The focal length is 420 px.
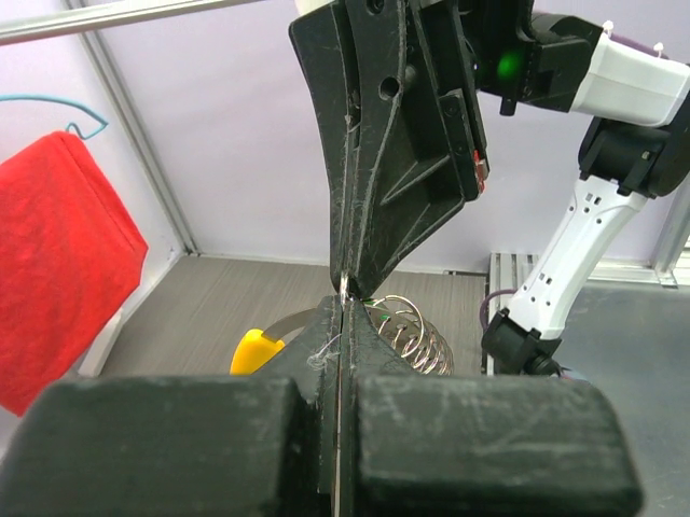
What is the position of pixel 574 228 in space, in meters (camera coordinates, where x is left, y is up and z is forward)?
(-0.262, 0.036, 0.480)

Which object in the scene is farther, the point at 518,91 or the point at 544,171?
the point at 544,171

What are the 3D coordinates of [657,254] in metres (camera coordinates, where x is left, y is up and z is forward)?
(-0.556, 0.010, 0.743)

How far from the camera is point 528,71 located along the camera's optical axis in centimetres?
25.3

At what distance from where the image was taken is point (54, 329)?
1.871 ft

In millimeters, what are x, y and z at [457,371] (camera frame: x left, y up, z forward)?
(-175, -173, 657)

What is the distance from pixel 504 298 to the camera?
29.01 inches

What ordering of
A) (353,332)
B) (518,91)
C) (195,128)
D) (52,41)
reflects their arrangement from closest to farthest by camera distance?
(353,332)
(518,91)
(52,41)
(195,128)

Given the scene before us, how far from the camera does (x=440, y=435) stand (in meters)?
0.033

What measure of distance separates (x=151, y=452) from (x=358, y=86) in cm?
16.1

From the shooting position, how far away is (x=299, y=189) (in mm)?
863

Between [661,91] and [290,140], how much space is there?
58.4 centimetres

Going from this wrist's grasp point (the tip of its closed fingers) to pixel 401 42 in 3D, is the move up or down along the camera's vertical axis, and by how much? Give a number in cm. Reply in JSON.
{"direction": "up", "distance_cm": 9.8}

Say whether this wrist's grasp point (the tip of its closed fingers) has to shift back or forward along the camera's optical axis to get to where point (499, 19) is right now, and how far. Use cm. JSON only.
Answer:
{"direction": "forward", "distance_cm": 9.8}

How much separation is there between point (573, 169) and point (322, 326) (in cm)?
72.6

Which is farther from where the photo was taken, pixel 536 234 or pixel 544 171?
pixel 536 234

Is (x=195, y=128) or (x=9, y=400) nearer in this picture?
(x=9, y=400)

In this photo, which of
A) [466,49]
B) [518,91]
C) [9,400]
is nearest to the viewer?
[466,49]

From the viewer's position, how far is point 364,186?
156mm

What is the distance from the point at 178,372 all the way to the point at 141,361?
0.088 m

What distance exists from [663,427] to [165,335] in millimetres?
814

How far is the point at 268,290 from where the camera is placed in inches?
34.31

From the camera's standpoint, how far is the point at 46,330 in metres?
0.561

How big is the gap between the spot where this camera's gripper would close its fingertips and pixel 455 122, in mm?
94

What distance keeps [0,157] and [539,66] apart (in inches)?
29.59

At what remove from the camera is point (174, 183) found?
94.6cm

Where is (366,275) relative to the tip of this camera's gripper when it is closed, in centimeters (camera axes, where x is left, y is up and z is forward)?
(-1.0, 1.2, 0.2)
